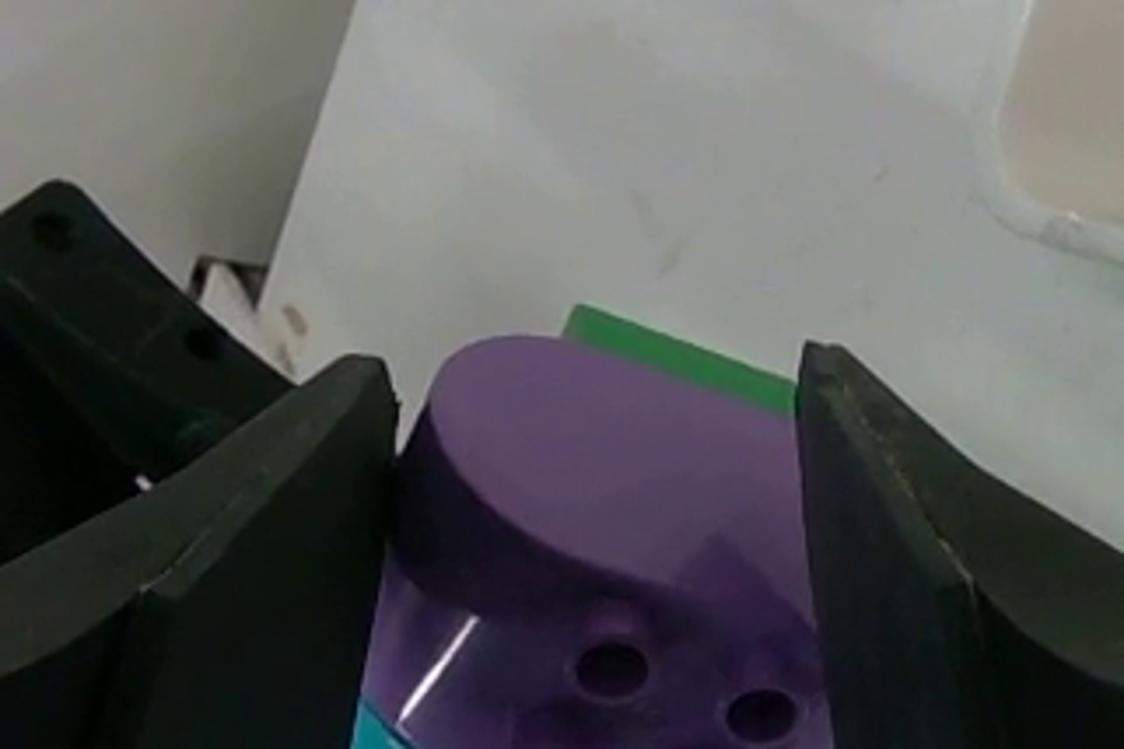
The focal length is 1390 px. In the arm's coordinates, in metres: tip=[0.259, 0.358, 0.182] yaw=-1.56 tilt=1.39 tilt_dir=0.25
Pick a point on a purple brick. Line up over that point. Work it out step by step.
Purple brick: pixel (607, 575)
Spot straight below the gripper: (668, 390)
Offset right in the image ≈ 0.008 m, after correcting for the viewing angle (in raw pixels, the point is left of the landing spot)
Offset up in the image ≈ -0.022 m
Image right, in the arm's axes = (cos(yaw), sin(yaw)) = (cos(-1.56), sin(-1.56)) = (0.011, -1.000)
Image up, in the arm's axes = (-sin(yaw), cos(yaw)) = (1.000, 0.011)
Move = offset right × image right + offset up × image up = 0.008 × (0.011, -1.000) + (-0.022) × (1.000, 0.011) = (-0.022, -0.008) m
Target = tip + move = (0.259, 0.358) + (-0.022, -0.008) = (0.237, 0.350) m
Length of the move = √((-0.022)² + (-0.008)²) = 0.023 m
Lined up before moving (within 0.02 m)? 0.023 ≥ 0.02, so no
